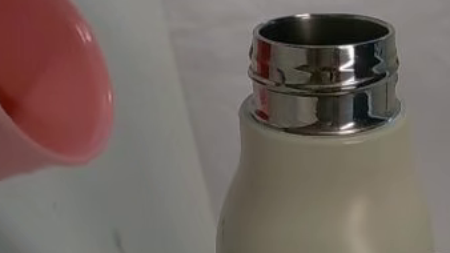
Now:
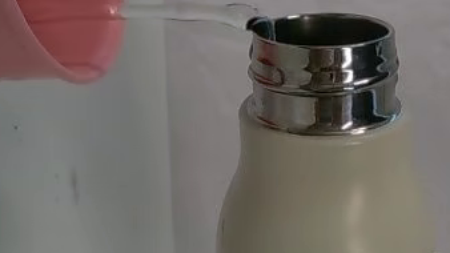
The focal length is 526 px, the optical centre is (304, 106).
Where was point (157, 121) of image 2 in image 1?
[188, 167]
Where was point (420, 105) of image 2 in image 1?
[435, 98]
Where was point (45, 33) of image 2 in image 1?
[49, 124]
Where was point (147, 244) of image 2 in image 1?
out of view
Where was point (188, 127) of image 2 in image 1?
[220, 164]
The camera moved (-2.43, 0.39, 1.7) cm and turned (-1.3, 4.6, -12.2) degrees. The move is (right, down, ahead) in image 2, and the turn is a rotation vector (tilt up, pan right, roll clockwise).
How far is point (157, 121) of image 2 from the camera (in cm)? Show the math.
In image 1: (188, 167)
Lens distortion: small
Corrected for the turn = (188, 167) rotated by (1.3, -4.6, 12.2) degrees = (134, 125)
Shift in x = 134 - 157 = -23 px
Pixels from centre = 134 - 304 = -170 px
Depth = (focal length * move right - pixels from centre * move ahead) / shift = (526 * (-2.43) - (-170) * 1.7) / (-23) = (-1278.18 - (-289)) / (-23) = -989.18 / (-23) = 43.0 cm
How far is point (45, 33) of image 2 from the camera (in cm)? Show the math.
In image 1: (49, 124)
Lens distortion: small
Corrected for the turn = (49, 124) rotated by (1.3, -4.6, 12.2) degrees = (-2, 51)
Shift in x = -2 - 45 = -47 px
Pixels from centre = -2 - 304 = -306 px
Depth = (focal length * move right - pixels from centre * move ahead) / shift = (526 * (-2.43) - (-306) * 1.7) / (-47) = (-1278.18 - (-520.2)) / (-47) = -757.98 / (-47) = 16.1 cm
